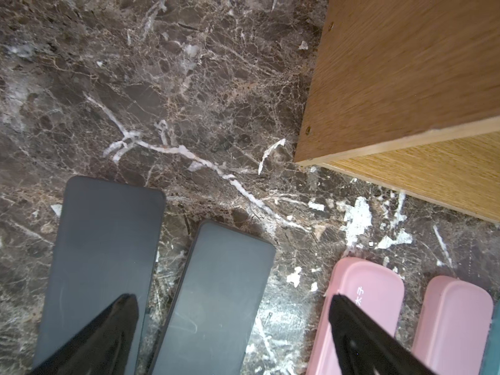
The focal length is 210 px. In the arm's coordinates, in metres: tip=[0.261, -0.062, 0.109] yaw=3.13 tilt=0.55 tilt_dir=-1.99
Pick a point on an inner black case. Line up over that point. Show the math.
Inner black case: pixel (218, 286)
Spot straight below the gripper: (211, 258)
Offset right in the picture ≈ 0.006 m
Offset up in the picture ≈ -0.021 m
Picture right, in the arm's axes = (cos(yaw), sin(yaw)) = (cos(3.13), sin(3.13)) = (-1.000, 0.012)
Picture up, in the arm's axes = (-sin(yaw), cos(yaw)) = (-0.012, -1.000)
Move = offset right * picture right + offset up * picture up = 0.006 * (-1.000, 0.012) + (-0.021) * (-0.012, -1.000) = (-0.006, 0.021) m
Target = tip + move = (0.261, -0.062) + (-0.006, 0.021) = (0.255, -0.041) m
Distance to move = sqrt((-0.006)^2 + 0.021^2) = 0.022 m
Lined up before moving (within 0.02 m)? 0.022 >= 0.02, so no
